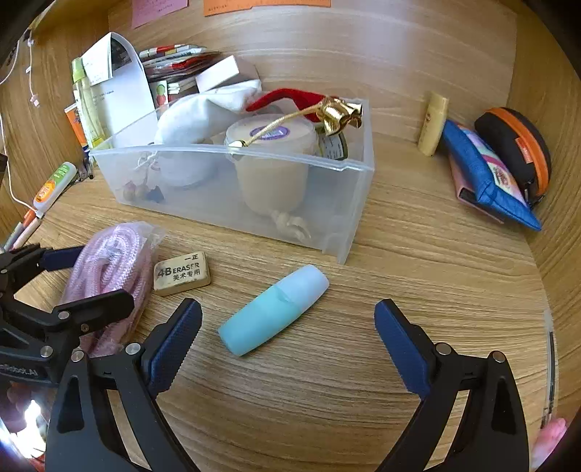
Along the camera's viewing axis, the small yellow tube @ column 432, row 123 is 9in out.
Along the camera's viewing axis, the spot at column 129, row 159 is 5in out.
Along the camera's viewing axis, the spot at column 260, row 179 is 5in out.
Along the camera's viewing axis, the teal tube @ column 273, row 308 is 5in out.
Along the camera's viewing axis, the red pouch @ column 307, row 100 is 5in out.
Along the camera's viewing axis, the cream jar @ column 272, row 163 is 4in out.
